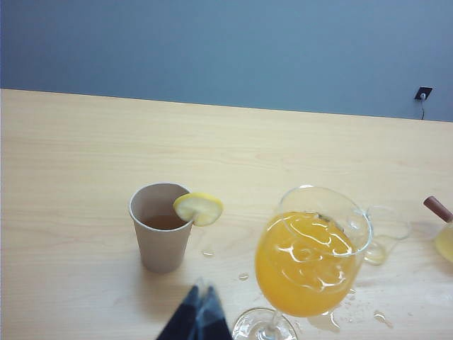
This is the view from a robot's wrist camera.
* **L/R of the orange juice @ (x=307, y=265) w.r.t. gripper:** right
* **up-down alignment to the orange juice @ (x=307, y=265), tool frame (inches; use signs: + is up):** -3.8
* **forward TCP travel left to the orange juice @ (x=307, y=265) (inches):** 4.4
